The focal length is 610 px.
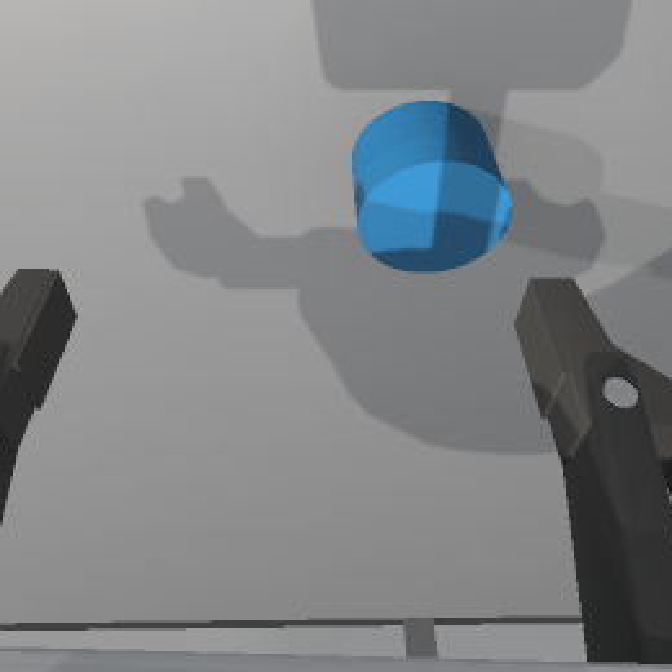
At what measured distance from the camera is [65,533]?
15.61 inches

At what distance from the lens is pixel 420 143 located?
0.144m

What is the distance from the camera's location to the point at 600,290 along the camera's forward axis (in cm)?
22.4

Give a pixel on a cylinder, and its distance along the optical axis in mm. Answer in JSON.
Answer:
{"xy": [427, 187], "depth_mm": 146}

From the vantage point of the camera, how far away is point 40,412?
0.918 feet

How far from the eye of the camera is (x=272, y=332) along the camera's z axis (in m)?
0.237

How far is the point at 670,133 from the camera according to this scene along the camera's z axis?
16.7cm

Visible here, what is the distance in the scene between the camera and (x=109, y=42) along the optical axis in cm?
13.6
